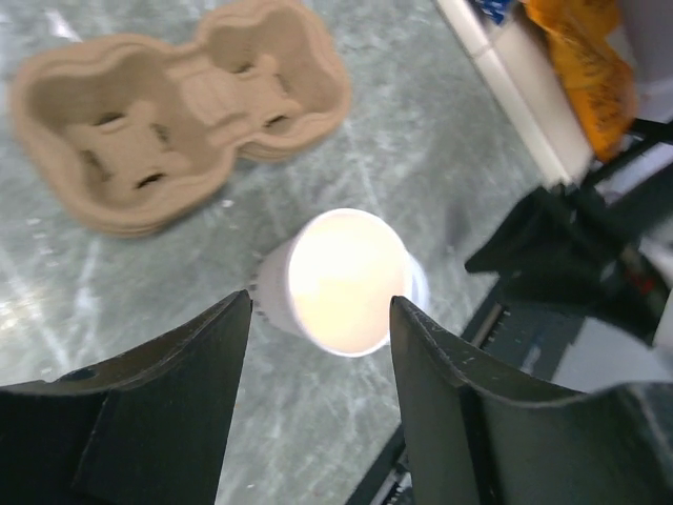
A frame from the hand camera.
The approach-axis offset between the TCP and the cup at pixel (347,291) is 2.6 in.
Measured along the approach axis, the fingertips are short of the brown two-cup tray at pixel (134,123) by 6.2 in.
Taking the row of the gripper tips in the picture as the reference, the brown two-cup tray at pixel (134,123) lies above it.
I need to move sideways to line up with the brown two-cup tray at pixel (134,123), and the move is 5.1 in left.
